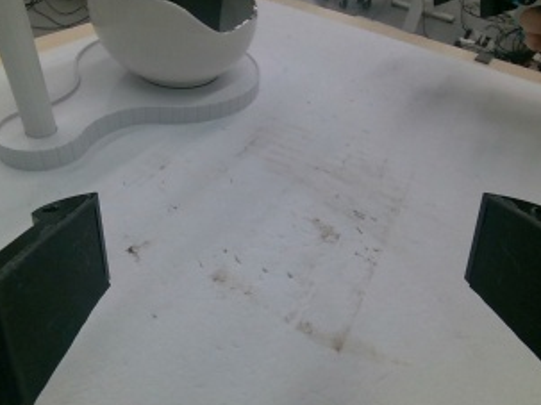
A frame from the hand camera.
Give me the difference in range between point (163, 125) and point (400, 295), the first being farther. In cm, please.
8.9 centimeters

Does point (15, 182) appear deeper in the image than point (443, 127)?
no

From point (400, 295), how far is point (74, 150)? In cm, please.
22.7 centimeters

